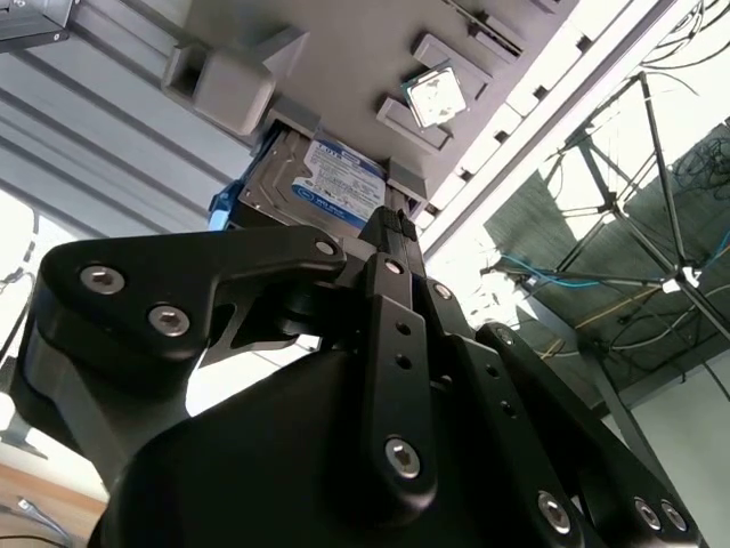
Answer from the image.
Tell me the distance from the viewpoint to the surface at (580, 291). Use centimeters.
about 140.0 centimeters

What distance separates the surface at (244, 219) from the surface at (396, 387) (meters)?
about 0.162 meters

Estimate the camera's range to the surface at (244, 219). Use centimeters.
about 21.9 centimeters

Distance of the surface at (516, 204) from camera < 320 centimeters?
yep

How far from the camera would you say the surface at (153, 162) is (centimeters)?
about 37.0 centimeters

